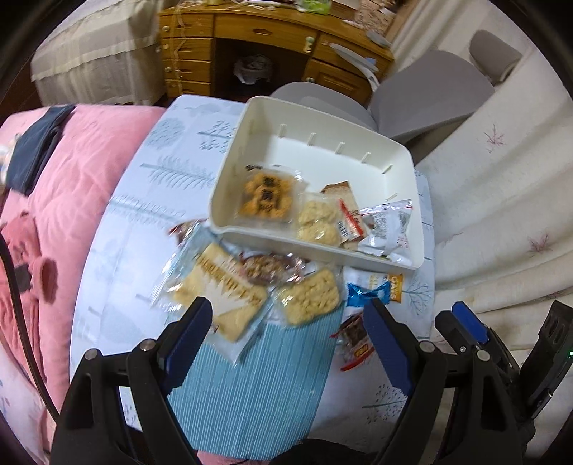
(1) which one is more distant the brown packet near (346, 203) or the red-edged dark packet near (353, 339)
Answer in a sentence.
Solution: Measured from the camera, the farther of the brown packet near (346, 203) and the red-edged dark packet near (353, 339) is the brown packet.
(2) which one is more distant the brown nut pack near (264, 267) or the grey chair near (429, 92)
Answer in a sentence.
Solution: Measured from the camera, the farther of the brown nut pack near (264, 267) and the grey chair near (429, 92) is the grey chair.
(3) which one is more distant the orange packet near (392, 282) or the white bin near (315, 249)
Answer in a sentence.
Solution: Measured from the camera, the farther of the orange packet near (392, 282) and the white bin near (315, 249) is the orange packet.
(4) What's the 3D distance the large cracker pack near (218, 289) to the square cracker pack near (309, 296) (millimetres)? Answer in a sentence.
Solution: The direct distance between the large cracker pack near (218, 289) and the square cracker pack near (309, 296) works out to 124 millimetres.
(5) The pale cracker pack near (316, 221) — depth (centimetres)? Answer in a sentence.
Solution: The pale cracker pack near (316, 221) lies at roughly 31.5 centimetres from the camera.
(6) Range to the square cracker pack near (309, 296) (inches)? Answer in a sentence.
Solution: The z-distance from the camera to the square cracker pack near (309, 296) is 11.7 inches.
